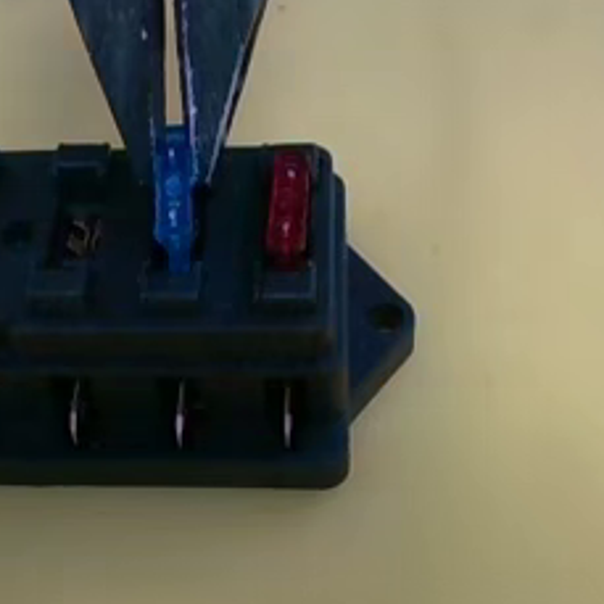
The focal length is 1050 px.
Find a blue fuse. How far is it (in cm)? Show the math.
Pixel: (175, 159)
Opposite edges: (174, 127), (174, 272)
Apparent size = 272 - 127 = 145 px
True size ≈ 2.2 cm
Depth = focal length * true size / apparent size = 1050 * 2.2 / 145 = 15.9 cm
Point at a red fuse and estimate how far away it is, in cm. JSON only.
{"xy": [294, 185], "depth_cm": 14.7}
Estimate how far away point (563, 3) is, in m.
0.215
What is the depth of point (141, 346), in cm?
14.4
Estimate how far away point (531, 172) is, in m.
0.187
